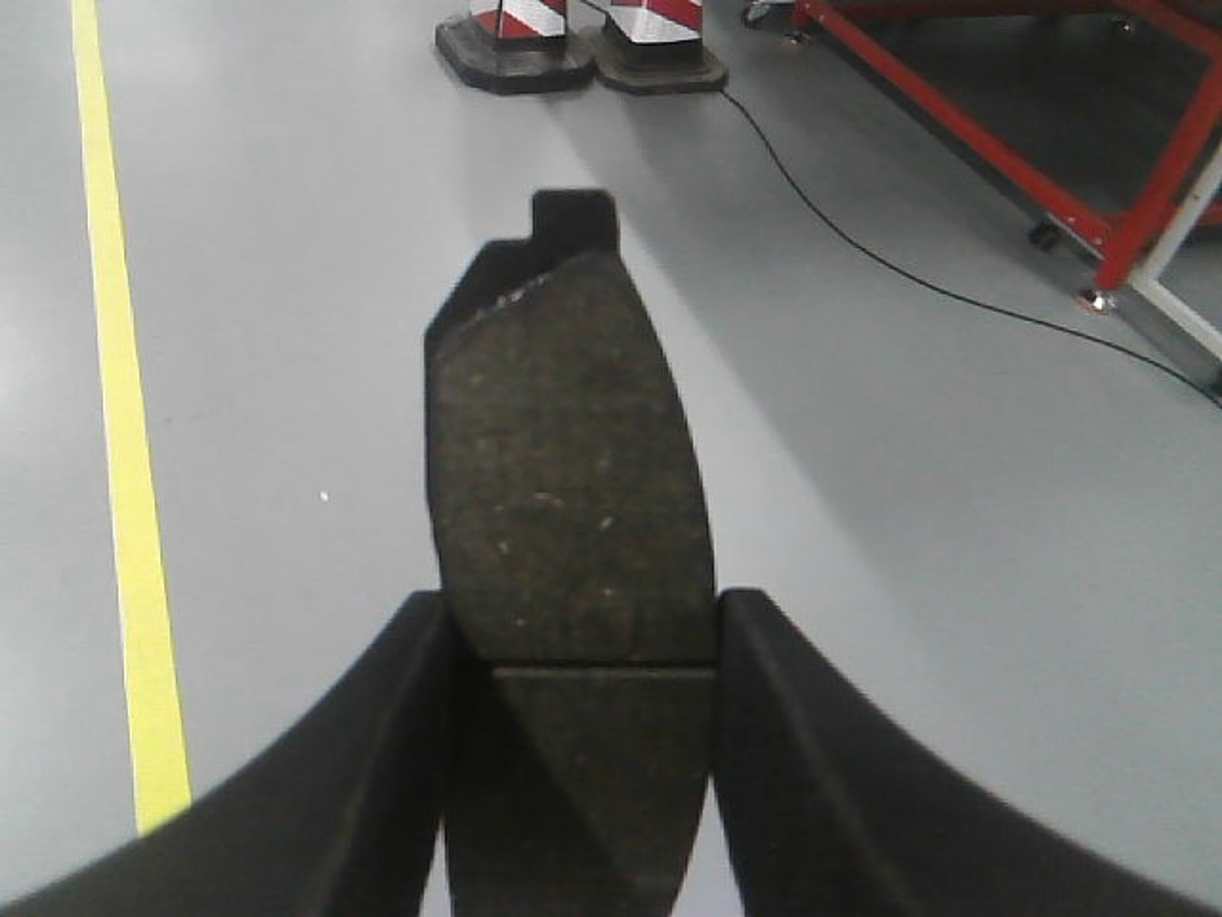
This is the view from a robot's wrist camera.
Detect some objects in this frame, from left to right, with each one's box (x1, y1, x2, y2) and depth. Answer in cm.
1. red and white barrier post: [435, 0, 594, 94], 236.9 cm
2. red and white barrier post: [582, 0, 727, 94], 246.9 cm
3. red metal frame: [794, 0, 1222, 290], 194.6 cm

